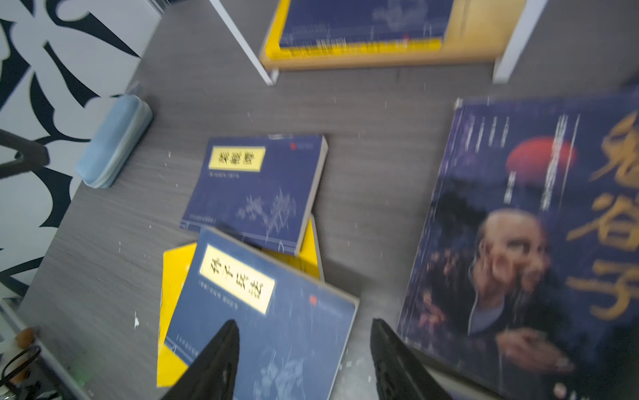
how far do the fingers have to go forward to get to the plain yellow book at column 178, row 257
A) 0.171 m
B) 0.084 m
A
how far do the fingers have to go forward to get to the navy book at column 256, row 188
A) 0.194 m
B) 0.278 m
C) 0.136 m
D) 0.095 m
A
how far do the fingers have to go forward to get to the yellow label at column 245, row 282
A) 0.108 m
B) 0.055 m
A
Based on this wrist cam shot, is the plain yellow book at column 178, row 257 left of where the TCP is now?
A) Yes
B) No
A
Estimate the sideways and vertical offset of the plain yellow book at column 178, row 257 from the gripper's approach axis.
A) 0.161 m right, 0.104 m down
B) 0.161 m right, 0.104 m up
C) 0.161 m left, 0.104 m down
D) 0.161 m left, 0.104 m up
C
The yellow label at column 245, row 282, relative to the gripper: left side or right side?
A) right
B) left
B
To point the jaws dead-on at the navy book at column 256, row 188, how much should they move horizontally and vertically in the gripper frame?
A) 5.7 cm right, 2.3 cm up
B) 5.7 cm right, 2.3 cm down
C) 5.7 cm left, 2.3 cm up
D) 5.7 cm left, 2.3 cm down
D
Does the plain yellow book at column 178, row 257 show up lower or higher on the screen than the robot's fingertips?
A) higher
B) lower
A
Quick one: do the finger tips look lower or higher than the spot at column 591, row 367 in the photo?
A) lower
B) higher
B
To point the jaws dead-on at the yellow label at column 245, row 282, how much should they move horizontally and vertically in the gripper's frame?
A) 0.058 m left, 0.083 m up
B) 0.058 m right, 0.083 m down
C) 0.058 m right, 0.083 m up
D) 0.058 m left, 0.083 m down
D
